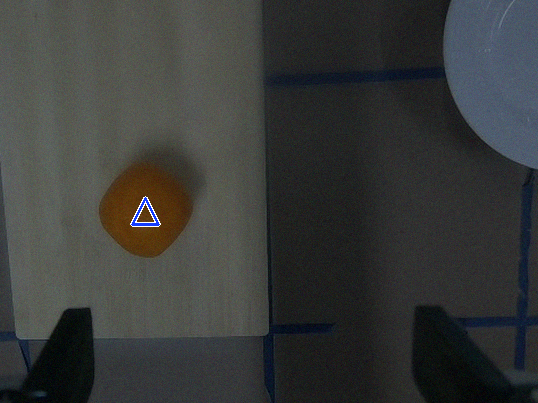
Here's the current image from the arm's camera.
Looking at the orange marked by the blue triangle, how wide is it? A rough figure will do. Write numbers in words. Seven centimetres
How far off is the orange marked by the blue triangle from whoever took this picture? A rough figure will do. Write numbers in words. Forty-two centimetres
